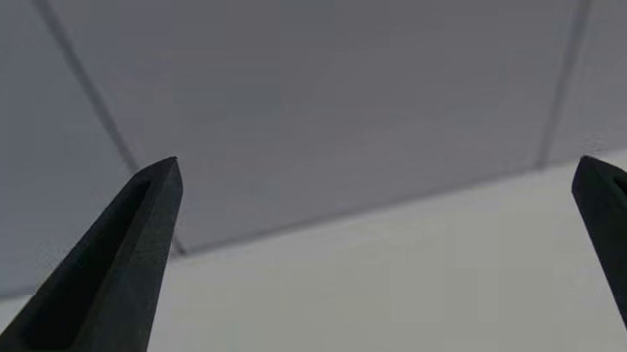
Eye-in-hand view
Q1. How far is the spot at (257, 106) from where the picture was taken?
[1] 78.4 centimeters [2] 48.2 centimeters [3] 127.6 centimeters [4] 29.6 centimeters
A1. [2]

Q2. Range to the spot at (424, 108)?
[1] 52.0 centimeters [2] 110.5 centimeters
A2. [1]

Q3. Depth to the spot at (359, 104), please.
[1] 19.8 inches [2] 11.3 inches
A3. [1]

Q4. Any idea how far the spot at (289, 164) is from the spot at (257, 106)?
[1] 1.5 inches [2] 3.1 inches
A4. [2]

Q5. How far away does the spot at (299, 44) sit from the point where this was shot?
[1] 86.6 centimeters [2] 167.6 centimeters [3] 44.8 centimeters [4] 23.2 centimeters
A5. [3]

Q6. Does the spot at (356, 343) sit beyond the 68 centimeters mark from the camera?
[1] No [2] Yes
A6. [1]

